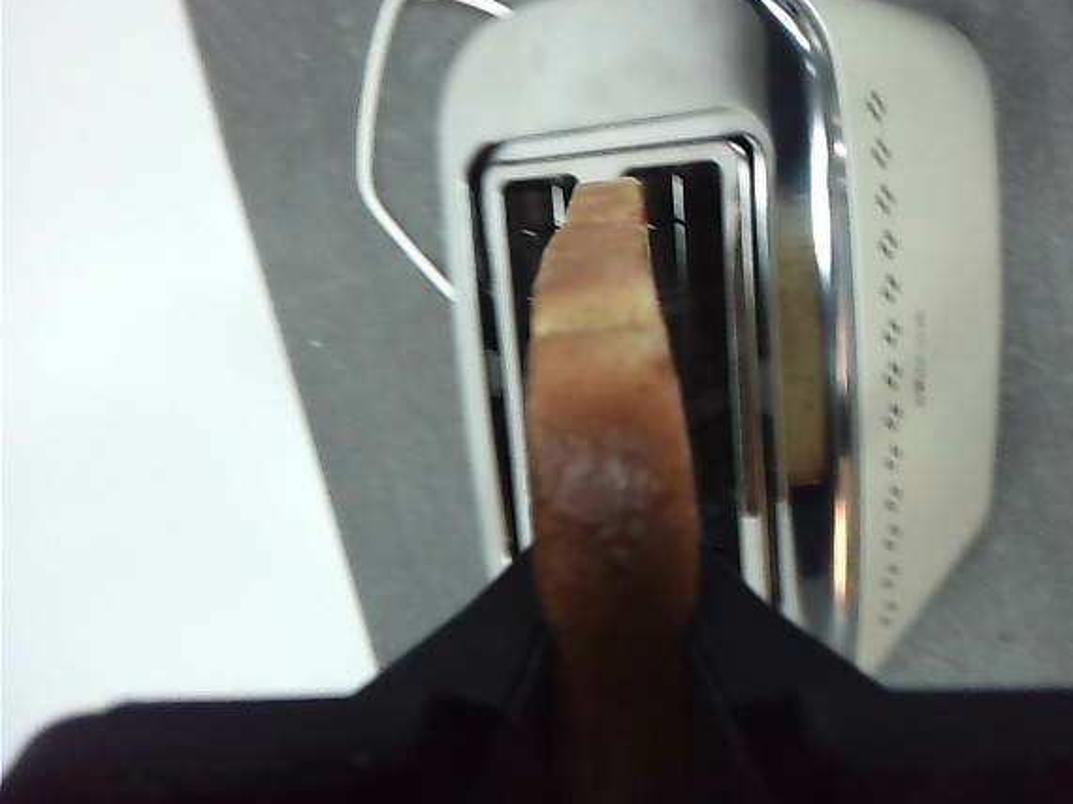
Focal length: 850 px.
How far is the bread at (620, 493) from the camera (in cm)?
8.7
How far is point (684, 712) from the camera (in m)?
0.092
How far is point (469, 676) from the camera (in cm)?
8.2
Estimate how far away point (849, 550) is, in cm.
24.9
